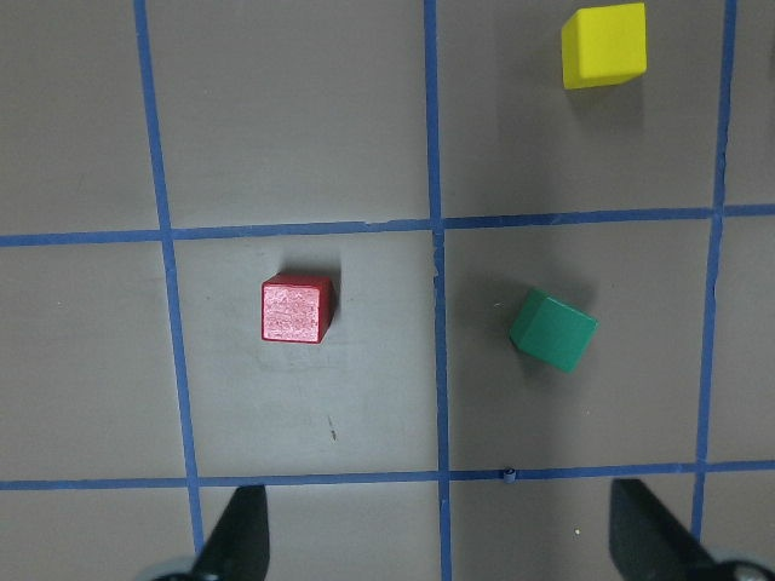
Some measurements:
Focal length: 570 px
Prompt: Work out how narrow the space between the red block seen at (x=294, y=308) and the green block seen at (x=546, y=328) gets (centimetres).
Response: 15.6cm

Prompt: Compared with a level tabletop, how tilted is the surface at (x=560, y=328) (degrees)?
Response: 3°

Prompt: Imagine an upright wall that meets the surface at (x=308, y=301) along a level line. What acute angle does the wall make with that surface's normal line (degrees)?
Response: 6°

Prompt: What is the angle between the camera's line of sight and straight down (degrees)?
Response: 15°

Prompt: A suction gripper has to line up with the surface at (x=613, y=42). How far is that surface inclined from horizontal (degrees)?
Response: 2°

